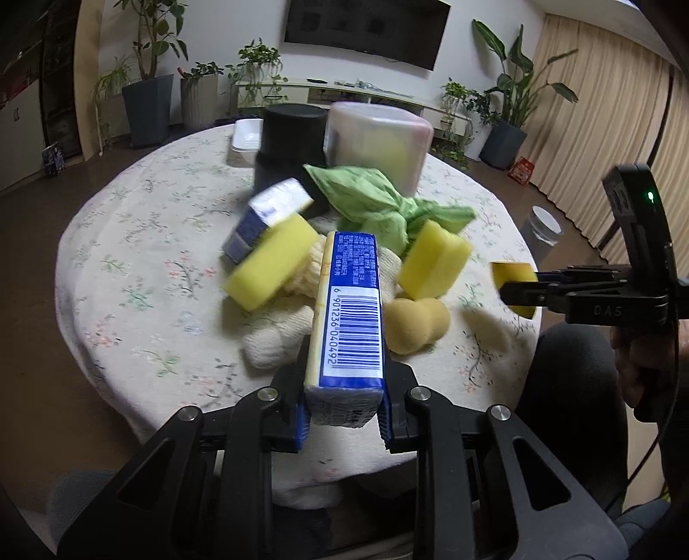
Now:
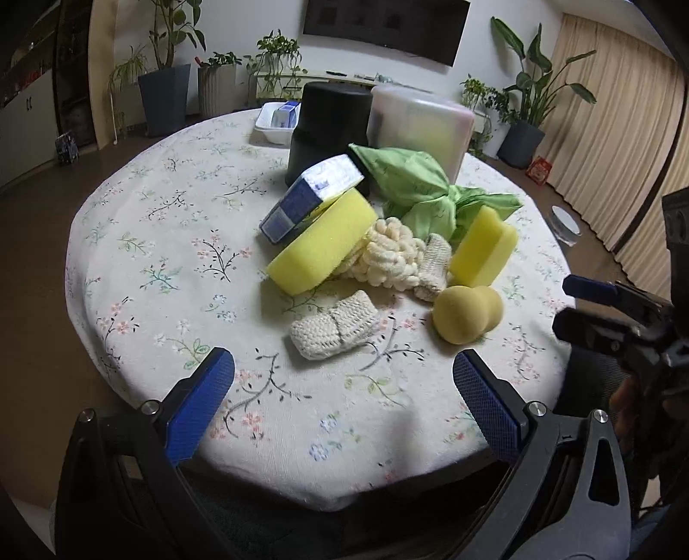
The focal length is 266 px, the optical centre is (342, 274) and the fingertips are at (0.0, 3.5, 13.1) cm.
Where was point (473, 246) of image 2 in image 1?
[418, 260]
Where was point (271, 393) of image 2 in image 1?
[228, 397]
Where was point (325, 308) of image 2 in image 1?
[276, 322]
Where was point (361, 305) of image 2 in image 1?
[304, 320]
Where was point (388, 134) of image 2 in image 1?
[345, 151]
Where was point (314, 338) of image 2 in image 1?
[262, 350]
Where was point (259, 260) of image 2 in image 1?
[222, 279]
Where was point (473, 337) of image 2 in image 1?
[417, 347]
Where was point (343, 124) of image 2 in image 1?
[299, 145]
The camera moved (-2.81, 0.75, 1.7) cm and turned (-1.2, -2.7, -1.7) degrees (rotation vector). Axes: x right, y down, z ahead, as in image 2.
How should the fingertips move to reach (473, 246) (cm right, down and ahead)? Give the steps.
Same point in image 1: (418, 260)
Lens distortion: too large to triangulate
Depth ≈ 17.3 cm
Right of the camera ≈ 9.4 cm
Down from the camera ≈ -2.0 cm
Offset = (right, down, depth) - fingertips = (9.4, -2.0, 17.3) - (0.0, 3.5, 13.1) = (9.4, -5.5, 4.2) cm
Between the fingers? no
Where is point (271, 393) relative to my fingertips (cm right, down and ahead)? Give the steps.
Same point in image 1: (228, 397)
Lens distortion: too large to triangulate
Depth ≈ 13.0 cm
Right of the camera ≈ -3.8 cm
Down from the camera ≈ 6.4 cm
Offset = (right, down, depth) - fingertips = (-3.8, 6.4, 13.0) - (0.0, 3.5, 13.1) = (-3.8, 2.9, -0.1) cm
Between the fingers? no
